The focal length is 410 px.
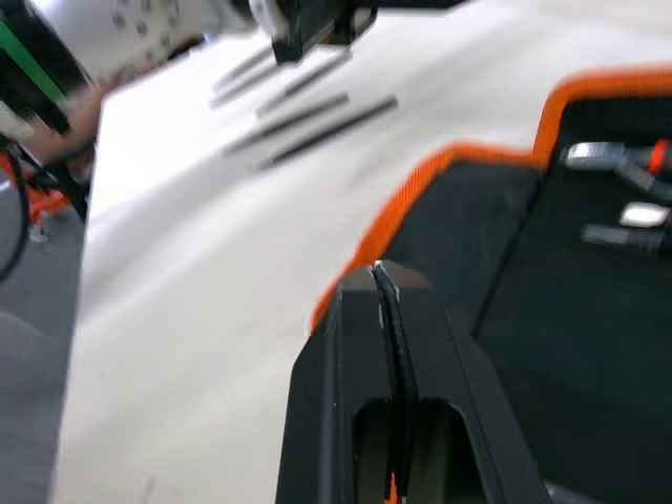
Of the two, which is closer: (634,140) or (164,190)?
(634,140)

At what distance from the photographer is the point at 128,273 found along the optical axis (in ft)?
0.919

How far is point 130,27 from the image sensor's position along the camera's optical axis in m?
0.217

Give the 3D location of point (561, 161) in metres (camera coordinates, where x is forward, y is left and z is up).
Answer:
(0.203, -0.111, 0.044)

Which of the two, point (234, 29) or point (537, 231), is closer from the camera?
point (537, 231)

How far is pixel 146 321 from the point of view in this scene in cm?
23.7

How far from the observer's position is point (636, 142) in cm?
18.1

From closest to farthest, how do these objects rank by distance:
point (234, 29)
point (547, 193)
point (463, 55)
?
1. point (547, 193)
2. point (234, 29)
3. point (463, 55)

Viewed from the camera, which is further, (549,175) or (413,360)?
(549,175)

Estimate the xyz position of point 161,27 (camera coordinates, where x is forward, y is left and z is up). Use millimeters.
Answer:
(227, 97, 123)

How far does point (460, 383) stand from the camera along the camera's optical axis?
0.198 feet

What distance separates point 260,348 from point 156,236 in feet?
0.503

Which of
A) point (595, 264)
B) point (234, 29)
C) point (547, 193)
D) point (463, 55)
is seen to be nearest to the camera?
point (595, 264)

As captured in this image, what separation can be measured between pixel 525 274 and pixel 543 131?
8.4cm

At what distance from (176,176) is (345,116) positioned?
0.512ft

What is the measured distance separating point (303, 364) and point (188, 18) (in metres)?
0.236

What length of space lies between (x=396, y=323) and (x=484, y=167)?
16.9cm

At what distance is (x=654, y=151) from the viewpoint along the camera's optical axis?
17.5 centimetres

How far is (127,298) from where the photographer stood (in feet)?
0.850

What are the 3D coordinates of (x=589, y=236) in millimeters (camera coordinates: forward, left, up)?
(174, -108, 5)

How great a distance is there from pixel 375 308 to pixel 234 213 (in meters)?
0.234

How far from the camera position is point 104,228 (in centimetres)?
33.9

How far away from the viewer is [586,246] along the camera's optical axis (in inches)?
6.77
